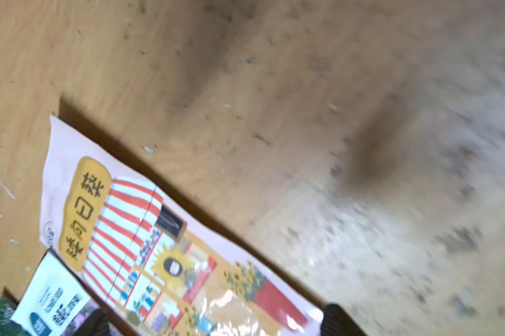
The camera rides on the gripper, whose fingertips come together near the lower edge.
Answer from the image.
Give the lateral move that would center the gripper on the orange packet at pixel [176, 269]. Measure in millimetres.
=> left 18 mm
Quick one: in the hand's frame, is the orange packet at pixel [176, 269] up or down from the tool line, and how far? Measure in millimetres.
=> down 45 mm
